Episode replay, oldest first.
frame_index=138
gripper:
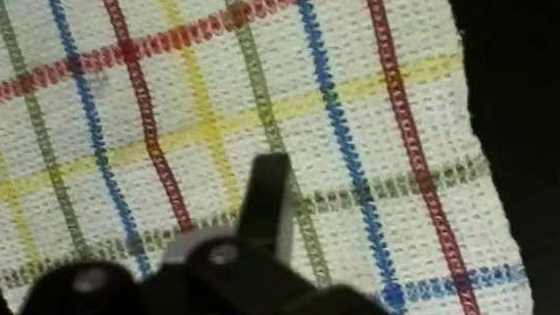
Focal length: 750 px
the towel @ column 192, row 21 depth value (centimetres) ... 33.3
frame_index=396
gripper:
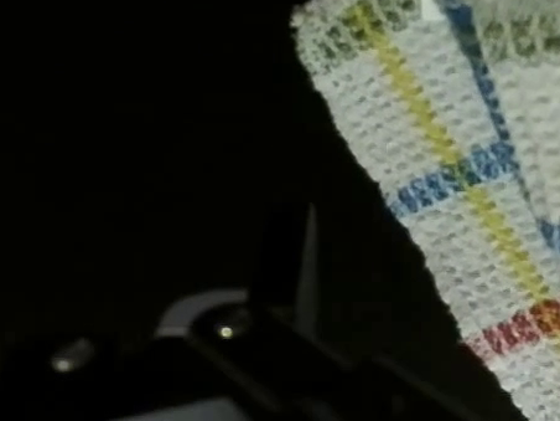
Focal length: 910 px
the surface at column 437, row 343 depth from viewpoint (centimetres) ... 26.1
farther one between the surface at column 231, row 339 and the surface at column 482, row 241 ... surface at column 482, row 241
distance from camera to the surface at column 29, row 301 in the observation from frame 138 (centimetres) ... 11.0
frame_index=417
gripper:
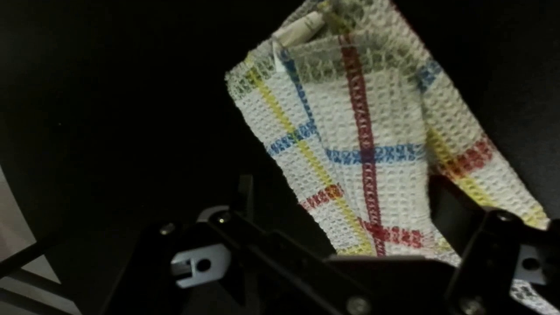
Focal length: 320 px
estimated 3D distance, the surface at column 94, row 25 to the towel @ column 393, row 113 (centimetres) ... 23.9
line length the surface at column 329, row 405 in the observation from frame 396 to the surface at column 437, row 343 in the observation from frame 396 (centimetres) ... 17.2
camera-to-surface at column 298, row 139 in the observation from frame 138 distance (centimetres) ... 32.6
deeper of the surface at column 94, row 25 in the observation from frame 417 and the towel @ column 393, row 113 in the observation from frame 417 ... surface at column 94, row 25 in the observation from frame 417
